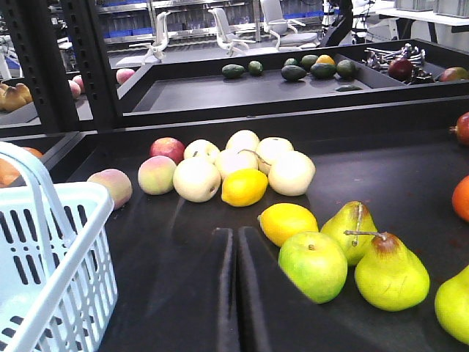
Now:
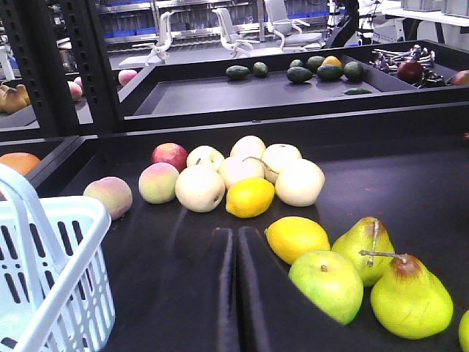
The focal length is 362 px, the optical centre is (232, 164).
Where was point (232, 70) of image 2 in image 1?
[228, 69]
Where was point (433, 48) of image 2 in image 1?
[424, 46]
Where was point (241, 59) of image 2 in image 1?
[237, 57]
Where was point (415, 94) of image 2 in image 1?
[404, 90]
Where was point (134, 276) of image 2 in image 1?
[135, 260]
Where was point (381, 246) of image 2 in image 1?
[365, 227]
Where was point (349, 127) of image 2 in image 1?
[340, 122]
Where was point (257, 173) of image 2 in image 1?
[251, 165]
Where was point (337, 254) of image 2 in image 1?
[324, 235]
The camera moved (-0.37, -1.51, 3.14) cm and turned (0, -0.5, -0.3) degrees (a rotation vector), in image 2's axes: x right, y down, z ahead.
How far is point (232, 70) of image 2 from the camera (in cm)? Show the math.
In image 1: (228, 69)
Lens distortion: small
Corrected for the turn = (228, 69) rotated by (0, 0.5, 0.3) degrees = (232, 69)
Disparity in y = 69 - 70 = -1 px, too small to triangulate
Depth by eye ≈ 149.2 cm
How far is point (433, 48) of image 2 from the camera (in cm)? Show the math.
In image 1: (424, 46)
Lens distortion: small
Corrected for the turn = (424, 46) rotated by (0, 0.5, 0.3) degrees = (429, 46)
Disparity in x = 429 - 433 = -4 px, too small to triangulate
Depth by eye ≈ 146.8 cm
